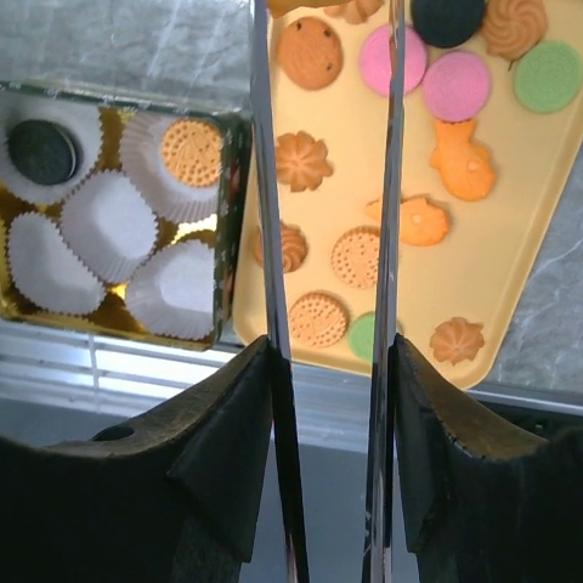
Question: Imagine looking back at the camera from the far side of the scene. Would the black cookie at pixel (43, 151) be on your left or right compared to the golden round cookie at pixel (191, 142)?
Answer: right

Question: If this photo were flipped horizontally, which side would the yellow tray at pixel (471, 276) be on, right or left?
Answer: left

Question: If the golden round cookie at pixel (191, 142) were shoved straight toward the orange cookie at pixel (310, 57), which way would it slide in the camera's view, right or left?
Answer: right

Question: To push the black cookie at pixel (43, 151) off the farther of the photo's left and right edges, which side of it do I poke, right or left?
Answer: left

